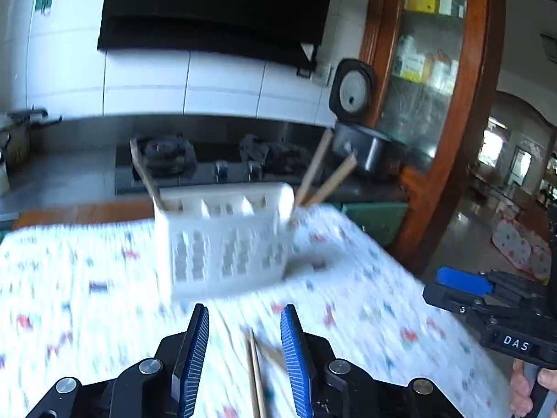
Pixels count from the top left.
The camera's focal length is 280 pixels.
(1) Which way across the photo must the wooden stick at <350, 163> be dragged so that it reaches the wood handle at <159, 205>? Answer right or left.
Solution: left
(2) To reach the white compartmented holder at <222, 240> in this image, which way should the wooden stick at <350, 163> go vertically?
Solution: down
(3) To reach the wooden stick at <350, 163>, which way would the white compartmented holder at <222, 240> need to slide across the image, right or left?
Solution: right
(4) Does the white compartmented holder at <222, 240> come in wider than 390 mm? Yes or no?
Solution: no
